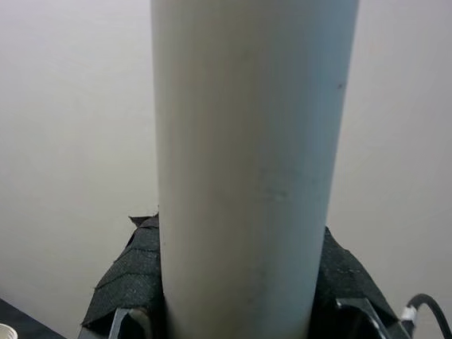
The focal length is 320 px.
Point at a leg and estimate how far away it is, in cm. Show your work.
Location: (253, 183)
Endpoints: (159, 190), (329, 190)
Apparent span = 329 - 159 = 170 px
Actual span: about 3.2 cm
Distance = focal length * actual span / apparent span = 320 * 3.2 / 170 = 6.0 cm
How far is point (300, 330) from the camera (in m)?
0.063
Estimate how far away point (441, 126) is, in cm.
43.1
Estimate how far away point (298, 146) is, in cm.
5.8
